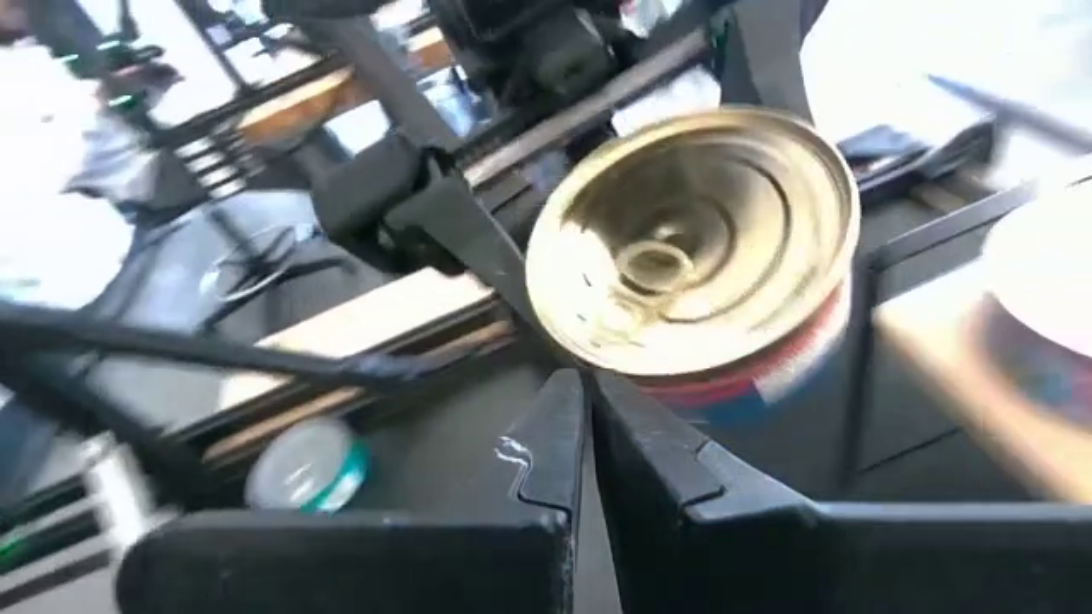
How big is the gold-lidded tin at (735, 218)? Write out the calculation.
Real span ≈ 8.9 cm
Edge pixels: (551, 334), (838, 154)
Span in pixels = sqrt((838 - 551)^2 + (334 - 154)^2) = 339 px
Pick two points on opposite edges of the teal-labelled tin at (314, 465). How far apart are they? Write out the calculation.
Real span ≈ 9.3 cm
Edge pixels: (257, 459), (368, 471)
Span in pixels = sqrt((368 - 257)^2 + (471 - 459)^2) = 112 px
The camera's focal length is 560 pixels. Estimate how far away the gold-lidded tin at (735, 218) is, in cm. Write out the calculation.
Depth = focal length * real span / span in pixels = 560 * 8.9 / 339 = 14.7 cm
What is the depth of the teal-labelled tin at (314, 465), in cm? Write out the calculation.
Depth = focal length * real span / span in pixels = 560 * 9.3 / 112 = 46.5 cm
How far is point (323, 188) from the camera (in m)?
0.19
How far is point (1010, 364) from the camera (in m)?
0.21
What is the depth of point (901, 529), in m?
0.04
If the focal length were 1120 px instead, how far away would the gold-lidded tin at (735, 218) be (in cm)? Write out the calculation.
Depth = focal length * real span / span in pixels = 1120 * 8.9 / 339 = 29.4 cm
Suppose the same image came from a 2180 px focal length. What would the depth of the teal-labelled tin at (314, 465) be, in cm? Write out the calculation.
Depth = focal length * real span / span in pixels = 2180 * 9.3 / 112 = 181.0 cm
